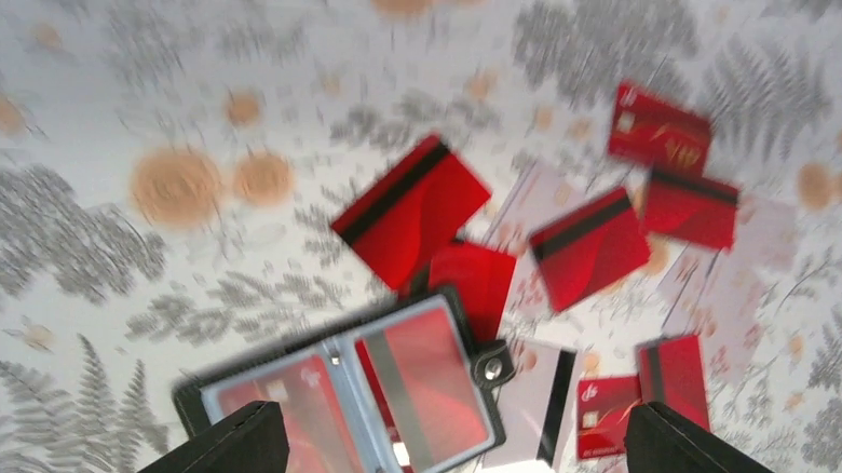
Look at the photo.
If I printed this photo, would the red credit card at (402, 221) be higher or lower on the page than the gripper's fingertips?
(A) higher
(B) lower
(A)

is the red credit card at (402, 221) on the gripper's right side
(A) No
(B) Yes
(A)

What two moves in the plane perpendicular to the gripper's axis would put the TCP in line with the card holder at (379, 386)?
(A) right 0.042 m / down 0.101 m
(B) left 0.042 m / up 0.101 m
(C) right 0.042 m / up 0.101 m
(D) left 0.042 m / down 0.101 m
(D)

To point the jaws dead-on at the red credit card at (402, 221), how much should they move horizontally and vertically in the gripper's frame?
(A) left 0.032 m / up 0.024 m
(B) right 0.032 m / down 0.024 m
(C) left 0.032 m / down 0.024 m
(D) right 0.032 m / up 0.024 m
(C)

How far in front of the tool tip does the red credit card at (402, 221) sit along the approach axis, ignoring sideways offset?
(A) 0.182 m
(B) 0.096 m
(A)

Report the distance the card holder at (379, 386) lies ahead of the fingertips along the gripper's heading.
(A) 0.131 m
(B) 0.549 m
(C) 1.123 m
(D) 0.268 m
(A)

